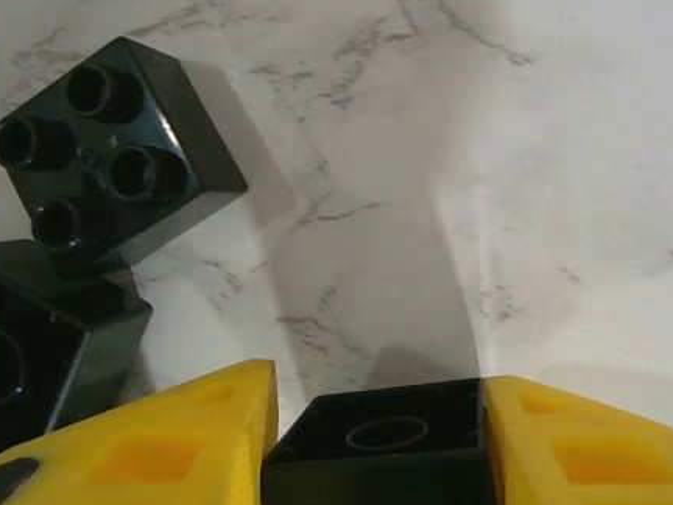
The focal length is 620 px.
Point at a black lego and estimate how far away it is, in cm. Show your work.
Pixel: (380, 454)
Edges: (261, 482), (488, 455)
Apparent size = √((488 − 261)² + (482 − 455)²) = 229 px
Actual size ≈ 2.9 cm
Depth = focal length × actual size / apparent size = 620 × 2.9 / 229 = 7.9 cm
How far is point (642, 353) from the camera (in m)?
0.105
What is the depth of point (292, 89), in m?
0.118
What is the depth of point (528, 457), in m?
0.068
